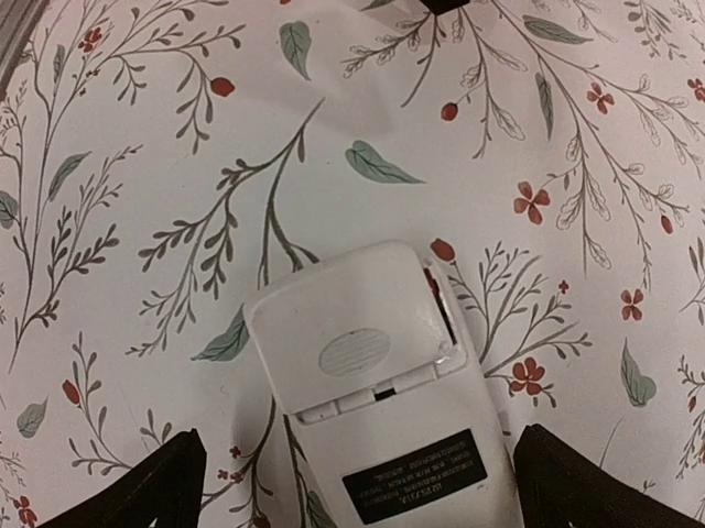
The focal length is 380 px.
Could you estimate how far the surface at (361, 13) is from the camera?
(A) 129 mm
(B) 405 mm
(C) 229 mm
A
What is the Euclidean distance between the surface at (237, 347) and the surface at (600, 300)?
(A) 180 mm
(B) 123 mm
B
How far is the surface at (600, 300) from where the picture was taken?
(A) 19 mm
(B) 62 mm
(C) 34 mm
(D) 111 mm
D
